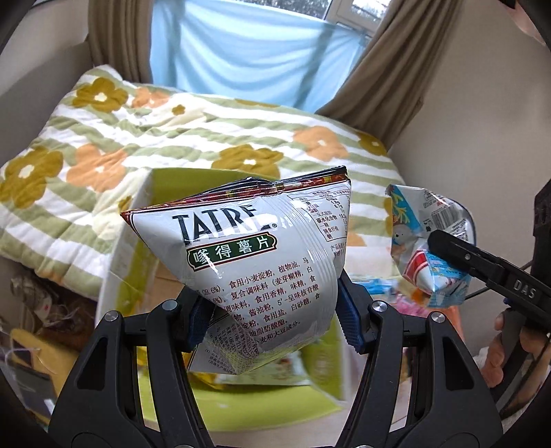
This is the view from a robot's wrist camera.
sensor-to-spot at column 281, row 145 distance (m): 0.884
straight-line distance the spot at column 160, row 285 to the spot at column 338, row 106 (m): 1.319
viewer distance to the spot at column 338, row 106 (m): 1.180
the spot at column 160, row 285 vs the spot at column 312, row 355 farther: spot at column 160, row 285
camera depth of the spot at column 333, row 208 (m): 0.097
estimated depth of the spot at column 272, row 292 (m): 0.073
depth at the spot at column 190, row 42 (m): 0.920
